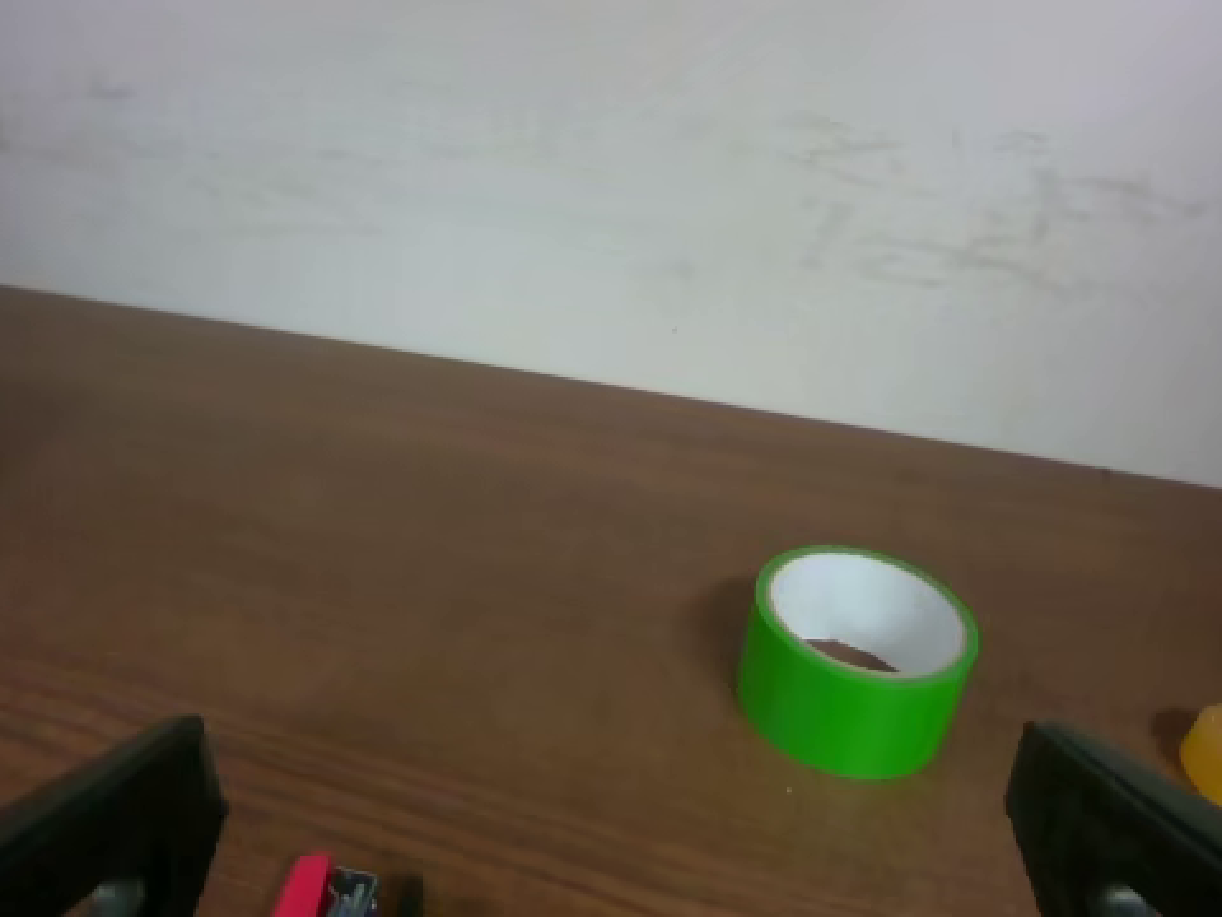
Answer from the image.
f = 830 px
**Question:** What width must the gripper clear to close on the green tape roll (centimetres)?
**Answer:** 8.2 cm wide.

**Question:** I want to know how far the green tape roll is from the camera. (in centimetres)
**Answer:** 30.7 cm.

